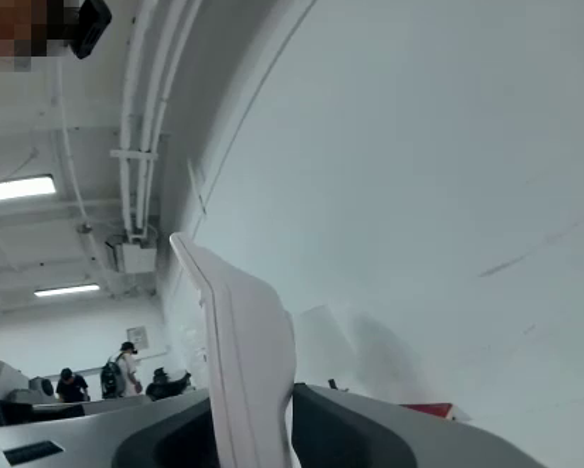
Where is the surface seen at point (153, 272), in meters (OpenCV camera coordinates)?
(-3.032, 0.748, 4.083)

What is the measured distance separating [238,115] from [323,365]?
4.097 feet

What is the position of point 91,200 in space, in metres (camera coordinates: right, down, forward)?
(-2.749, -0.604, 2.299)

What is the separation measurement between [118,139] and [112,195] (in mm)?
887

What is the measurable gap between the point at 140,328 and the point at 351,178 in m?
5.717

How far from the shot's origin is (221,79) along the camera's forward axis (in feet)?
4.582

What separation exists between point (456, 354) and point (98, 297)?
625.7cm

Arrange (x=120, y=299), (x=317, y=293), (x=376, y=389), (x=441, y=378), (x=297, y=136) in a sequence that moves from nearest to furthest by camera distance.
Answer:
(x=441, y=378) → (x=376, y=389) → (x=317, y=293) → (x=297, y=136) → (x=120, y=299)

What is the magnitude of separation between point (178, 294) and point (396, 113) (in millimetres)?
2950

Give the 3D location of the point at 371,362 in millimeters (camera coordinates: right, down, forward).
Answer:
(228, 348, 510)

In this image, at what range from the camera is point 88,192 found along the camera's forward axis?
2.218 m

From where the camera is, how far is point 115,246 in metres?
2.520

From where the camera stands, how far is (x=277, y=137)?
0.857 metres

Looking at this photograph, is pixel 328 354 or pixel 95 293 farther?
pixel 95 293

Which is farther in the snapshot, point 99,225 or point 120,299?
point 120,299

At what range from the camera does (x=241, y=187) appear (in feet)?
3.591

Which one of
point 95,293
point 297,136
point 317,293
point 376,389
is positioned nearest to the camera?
point 376,389

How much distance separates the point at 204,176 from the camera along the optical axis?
5.218ft

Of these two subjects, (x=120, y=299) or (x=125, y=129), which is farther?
(x=120, y=299)

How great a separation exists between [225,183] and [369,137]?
0.926 metres

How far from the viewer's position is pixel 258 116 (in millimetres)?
977

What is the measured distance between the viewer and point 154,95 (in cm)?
120.8

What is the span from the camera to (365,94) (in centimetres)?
55.2
